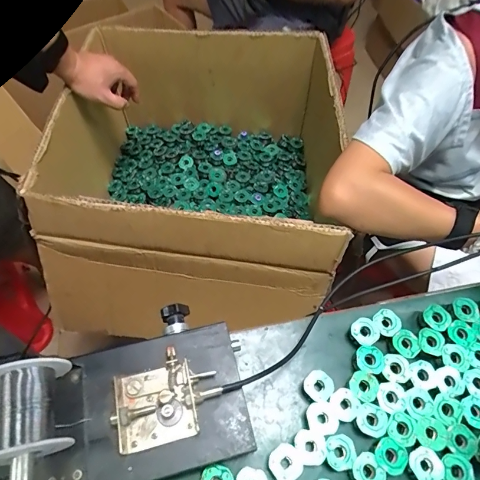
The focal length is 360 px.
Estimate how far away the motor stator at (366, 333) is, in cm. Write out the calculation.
Edges: (349, 331), (379, 331)
Physical size ≈ 3.5 cm
Size in the image = 379 - 349 = 30 px
Depth = focal length * physical size / size in the image = 360 * 3.5 / 30 = 42.0 cm
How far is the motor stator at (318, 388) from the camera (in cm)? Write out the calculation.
Edges: (318, 370), (318, 402)
Physical size ≈ 3.6 cm
Size in the image = 402 - 370 = 32 px
Depth = focal length * physical size / size in the image = 360 * 3.6 / 32 = 40.5 cm
